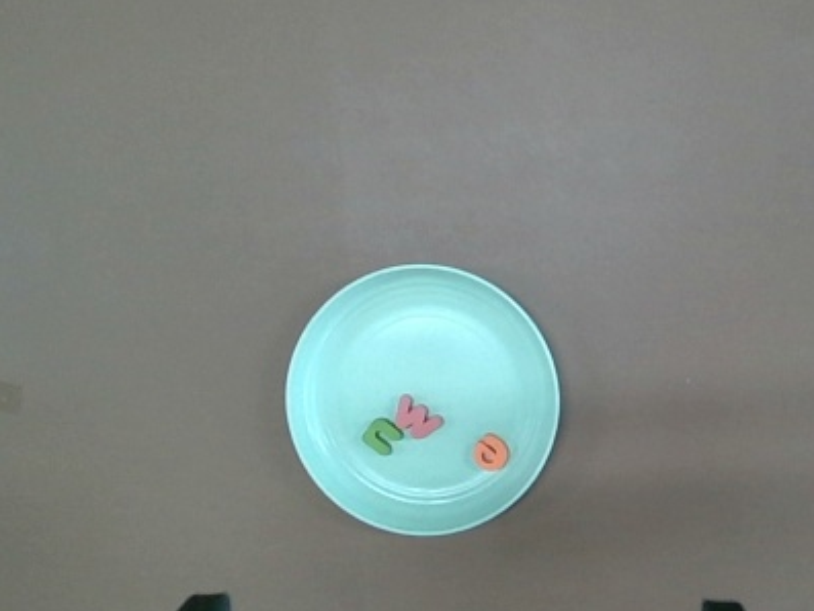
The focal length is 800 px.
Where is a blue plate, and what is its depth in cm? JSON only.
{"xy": [423, 400], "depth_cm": 59.5}
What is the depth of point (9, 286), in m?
0.602
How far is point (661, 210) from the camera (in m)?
0.578
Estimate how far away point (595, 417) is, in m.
0.594
